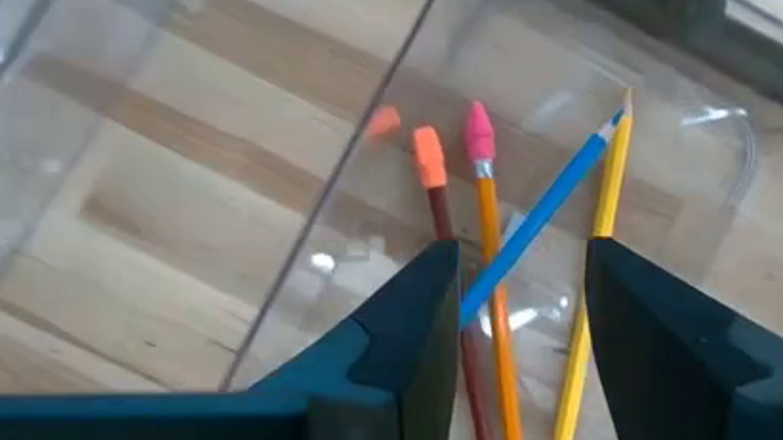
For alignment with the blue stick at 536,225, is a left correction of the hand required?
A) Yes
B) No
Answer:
B) No
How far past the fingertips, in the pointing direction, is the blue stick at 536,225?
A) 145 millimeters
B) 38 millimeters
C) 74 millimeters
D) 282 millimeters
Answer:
A) 145 millimeters
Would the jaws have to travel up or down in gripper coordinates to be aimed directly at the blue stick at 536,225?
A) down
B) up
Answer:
A) down
